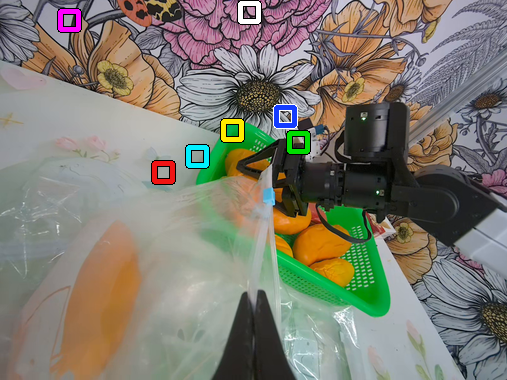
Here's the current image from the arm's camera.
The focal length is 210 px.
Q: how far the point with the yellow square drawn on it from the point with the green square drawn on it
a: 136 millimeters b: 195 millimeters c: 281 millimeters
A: a
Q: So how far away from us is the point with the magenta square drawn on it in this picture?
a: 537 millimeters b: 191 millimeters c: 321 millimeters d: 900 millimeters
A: c
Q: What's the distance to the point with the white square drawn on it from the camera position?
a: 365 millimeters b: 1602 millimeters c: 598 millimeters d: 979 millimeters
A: a
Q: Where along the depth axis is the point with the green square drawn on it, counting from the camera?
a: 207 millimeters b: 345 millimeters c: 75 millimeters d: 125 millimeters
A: b
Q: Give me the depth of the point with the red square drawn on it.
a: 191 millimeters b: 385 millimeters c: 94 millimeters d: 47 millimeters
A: b
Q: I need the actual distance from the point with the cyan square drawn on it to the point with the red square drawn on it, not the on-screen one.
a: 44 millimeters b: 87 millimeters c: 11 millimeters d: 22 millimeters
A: b
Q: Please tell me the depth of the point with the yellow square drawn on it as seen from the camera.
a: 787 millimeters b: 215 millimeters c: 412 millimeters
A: c
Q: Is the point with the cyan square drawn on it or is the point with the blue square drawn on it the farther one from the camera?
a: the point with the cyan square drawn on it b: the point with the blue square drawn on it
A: b
